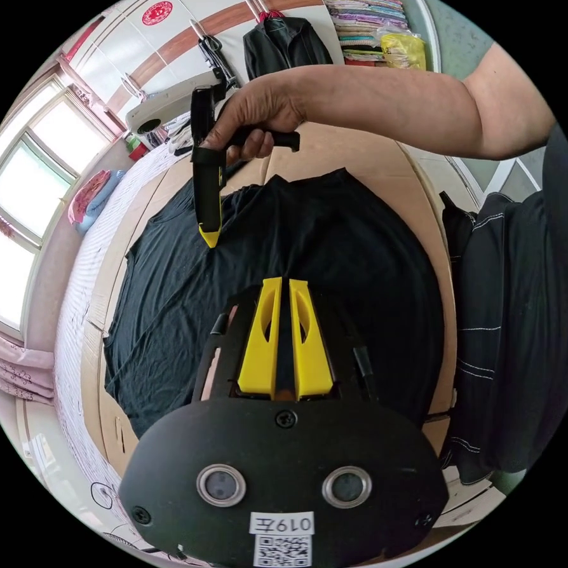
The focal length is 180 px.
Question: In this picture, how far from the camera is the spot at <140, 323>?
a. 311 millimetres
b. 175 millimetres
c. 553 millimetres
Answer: a

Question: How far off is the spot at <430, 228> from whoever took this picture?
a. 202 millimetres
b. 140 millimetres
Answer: a

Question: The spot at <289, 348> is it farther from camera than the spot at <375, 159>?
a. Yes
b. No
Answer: b

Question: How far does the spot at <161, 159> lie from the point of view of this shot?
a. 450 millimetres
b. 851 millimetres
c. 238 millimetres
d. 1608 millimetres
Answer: b

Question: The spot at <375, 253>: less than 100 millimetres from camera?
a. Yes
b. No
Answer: b

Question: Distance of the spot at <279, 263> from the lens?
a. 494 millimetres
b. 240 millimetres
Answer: b

